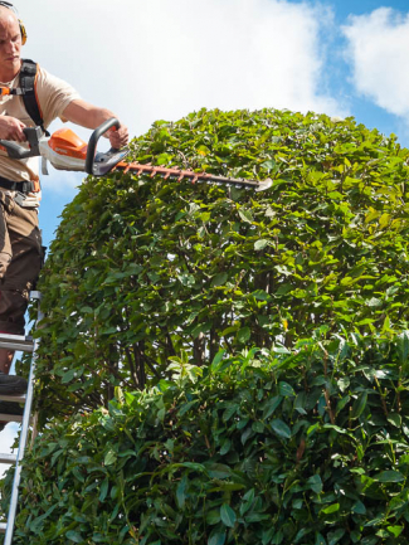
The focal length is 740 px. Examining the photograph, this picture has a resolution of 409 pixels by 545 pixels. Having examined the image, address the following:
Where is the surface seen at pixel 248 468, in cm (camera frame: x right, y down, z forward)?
(16, 71, 265)

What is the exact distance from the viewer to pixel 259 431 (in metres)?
2.66

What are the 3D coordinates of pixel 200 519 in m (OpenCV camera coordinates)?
(-0.01, 0.91, 2.69)

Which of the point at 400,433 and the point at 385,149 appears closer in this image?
the point at 400,433

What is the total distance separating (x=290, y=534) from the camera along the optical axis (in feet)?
8.21

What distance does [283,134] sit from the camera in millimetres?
4280

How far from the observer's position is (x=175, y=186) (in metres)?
4.05

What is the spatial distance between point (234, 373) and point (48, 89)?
2.86 meters

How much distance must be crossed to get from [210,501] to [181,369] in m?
0.61

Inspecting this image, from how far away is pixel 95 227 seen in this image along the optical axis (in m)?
4.30

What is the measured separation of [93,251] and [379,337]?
1957 millimetres

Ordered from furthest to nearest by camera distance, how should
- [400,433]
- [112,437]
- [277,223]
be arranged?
[277,223], [112,437], [400,433]

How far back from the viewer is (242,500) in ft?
8.54

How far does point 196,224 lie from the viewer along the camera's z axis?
12.8 ft

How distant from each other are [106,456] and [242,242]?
1.37 meters

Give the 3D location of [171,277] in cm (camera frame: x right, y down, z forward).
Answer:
(-17, 3, 380)

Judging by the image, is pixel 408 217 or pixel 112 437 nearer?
pixel 112 437

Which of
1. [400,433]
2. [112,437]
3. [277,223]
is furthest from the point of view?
[277,223]

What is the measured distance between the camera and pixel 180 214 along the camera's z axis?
3888 mm

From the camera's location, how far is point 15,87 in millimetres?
4908

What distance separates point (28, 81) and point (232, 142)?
1.60 m

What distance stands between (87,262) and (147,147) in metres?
0.76

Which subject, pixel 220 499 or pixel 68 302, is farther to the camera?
pixel 68 302
